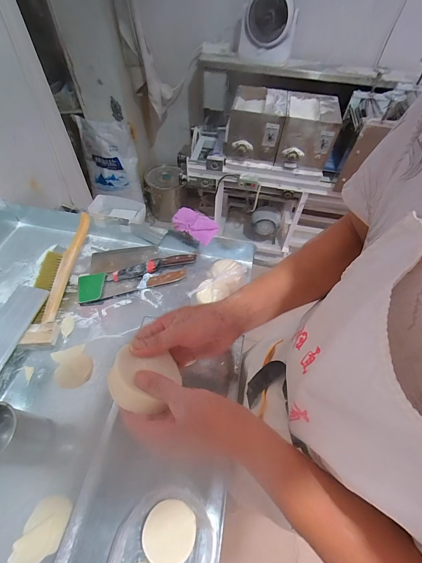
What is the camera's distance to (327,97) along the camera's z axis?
1437 millimetres

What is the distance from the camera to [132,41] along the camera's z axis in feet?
3.842

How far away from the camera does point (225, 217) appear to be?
2.208 m

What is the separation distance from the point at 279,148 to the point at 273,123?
0.411 feet

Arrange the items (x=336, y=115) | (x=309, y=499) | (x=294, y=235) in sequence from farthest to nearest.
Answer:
(x=294, y=235) > (x=336, y=115) > (x=309, y=499)

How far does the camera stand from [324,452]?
251 mm

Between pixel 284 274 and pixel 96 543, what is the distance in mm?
557

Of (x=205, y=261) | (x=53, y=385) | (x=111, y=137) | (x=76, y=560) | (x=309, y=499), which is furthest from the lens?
(x=111, y=137)

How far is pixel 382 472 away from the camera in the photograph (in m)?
0.190

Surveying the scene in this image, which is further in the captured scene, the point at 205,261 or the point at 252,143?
the point at 252,143

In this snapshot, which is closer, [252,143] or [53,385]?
[53,385]

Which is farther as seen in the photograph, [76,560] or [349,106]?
[349,106]

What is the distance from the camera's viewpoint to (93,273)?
0.827 m

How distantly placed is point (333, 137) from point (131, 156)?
1267 mm

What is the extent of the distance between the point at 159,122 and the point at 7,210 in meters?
1.378

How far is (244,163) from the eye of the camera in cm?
147.5

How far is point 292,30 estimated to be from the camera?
4.448 feet

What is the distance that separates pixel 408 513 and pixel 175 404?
0.637ft

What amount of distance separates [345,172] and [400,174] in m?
1.279

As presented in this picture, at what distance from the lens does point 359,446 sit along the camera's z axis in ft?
0.678

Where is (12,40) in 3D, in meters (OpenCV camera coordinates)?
(-0.570, -0.690, 0.761)

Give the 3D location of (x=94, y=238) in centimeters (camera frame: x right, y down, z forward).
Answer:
(-39.3, -14.4, 89.4)

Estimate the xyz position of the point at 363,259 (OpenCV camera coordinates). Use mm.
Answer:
(154, -22, 267)
